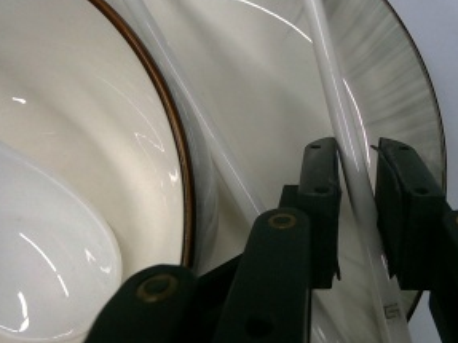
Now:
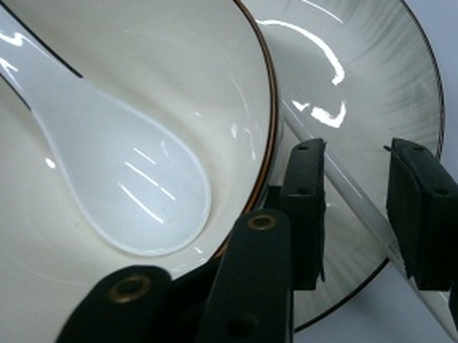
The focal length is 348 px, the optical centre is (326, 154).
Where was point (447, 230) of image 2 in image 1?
on the gripper
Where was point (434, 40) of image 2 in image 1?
out of view
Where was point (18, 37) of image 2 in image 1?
out of view
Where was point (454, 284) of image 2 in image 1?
on the gripper
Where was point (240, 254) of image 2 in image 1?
on the gripper
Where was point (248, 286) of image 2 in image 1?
on the gripper
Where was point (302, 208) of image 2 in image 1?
on the gripper
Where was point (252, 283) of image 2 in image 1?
on the gripper
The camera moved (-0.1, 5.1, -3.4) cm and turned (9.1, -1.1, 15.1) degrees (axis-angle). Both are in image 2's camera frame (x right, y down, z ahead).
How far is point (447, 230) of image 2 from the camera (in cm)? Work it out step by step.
In image 1: it moves with the camera, so can't triangulate
Estimated depth ≈ 7.3 cm
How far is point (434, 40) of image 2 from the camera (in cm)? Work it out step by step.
In image 1: out of view, so can't triangulate
Estimated depth ≈ 18.0 cm
